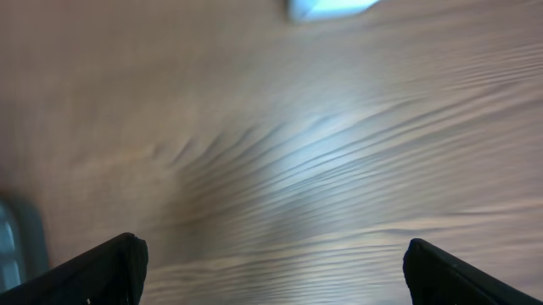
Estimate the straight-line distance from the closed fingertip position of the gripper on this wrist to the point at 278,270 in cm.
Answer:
19.2

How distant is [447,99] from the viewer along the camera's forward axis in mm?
281

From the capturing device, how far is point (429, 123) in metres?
0.280

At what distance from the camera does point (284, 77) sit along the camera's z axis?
11.14 inches

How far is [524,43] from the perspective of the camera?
286mm

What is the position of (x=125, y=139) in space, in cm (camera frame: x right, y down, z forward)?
(-14.9, -1.4, 27.8)

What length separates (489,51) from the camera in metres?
0.285

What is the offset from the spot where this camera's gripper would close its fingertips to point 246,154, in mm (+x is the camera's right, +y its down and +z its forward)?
(-25, -32, 182)

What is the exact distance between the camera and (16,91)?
28.2cm

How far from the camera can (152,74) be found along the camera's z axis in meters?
0.283

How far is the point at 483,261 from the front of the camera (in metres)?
0.270

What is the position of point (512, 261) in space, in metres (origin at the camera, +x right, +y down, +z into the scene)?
(0.237, 0.107, 0.270)

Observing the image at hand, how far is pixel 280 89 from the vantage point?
28.2 cm

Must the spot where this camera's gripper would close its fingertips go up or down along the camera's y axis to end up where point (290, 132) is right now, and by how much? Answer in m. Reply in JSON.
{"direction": "up", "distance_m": 0.054}

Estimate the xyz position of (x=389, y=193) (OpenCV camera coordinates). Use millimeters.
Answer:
(116, 41, 274)

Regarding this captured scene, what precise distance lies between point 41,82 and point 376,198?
1.191 ft

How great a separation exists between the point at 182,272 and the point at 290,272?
0.106 metres

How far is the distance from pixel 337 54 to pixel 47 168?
31.8 centimetres

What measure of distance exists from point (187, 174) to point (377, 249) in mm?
203

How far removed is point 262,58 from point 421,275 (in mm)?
247

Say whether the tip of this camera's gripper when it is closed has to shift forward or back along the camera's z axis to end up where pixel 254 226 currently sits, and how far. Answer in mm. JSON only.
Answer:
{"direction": "forward", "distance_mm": 177}

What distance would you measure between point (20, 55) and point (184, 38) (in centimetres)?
17.2
